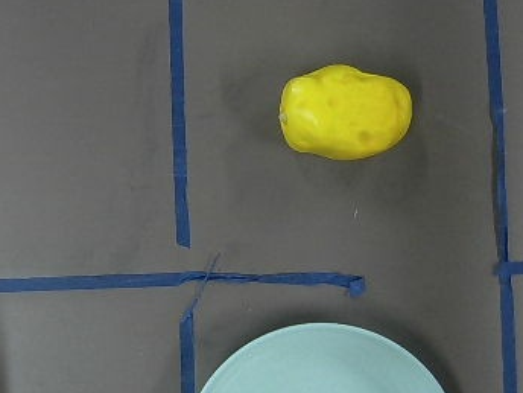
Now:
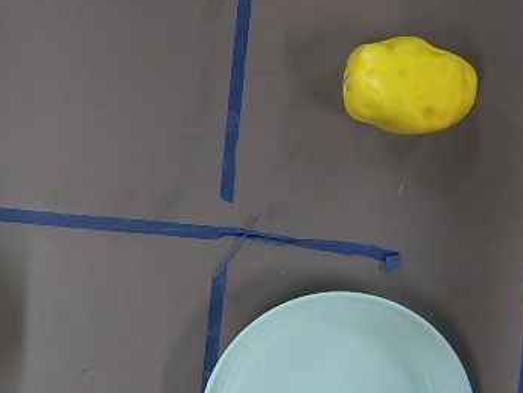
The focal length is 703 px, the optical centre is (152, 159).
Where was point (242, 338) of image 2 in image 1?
[215, 381]
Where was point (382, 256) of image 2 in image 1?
[346, 282]
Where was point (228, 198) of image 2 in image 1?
[185, 243]
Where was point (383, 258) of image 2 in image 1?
[347, 284]
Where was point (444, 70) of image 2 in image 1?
[374, 94]
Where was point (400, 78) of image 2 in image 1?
[331, 107]
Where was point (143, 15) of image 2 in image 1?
[80, 76]
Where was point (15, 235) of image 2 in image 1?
out of view
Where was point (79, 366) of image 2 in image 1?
out of view
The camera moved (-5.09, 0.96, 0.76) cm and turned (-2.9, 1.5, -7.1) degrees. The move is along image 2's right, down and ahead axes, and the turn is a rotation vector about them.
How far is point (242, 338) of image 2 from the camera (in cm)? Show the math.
Match in image 1: (215, 381)
Lens distortion: small
Without the rotation = (215, 381) rotated by (2.9, -1.5, 7.1) degrees = (170, 347)
Shift in x = 170 − 242 = -72 px
Pixels from centre = 170 − 152 = 18 px
Depth = (focal length × move right − pixels from centre × move ahead) ÷ shift = (703 × (-5.09) − 18 × 0.76) ÷ (-72) = (-3578.27 − 13.68) ÷ (-72) = -3591.95 ÷ (-72) = 49.9 cm
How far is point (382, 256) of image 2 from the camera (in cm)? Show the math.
Match in image 1: (346, 282)
Lens distortion: small
Without the rotation = (346, 282) rotated by (2.9, -1.5, 7.1) degrees = (311, 267)
Shift in x = 311 − 382 = -71 px
Pixels from centre = 311 − 152 = 159 px
Depth = (focal length × move right − pixels from centre × move ahead) ÷ shift = (703 × (-5.09) − 159 × 0.76) ÷ (-71) = (-3578.27 − 120.84) ÷ (-71) = -3699.11 ÷ (-71) = 52.1 cm
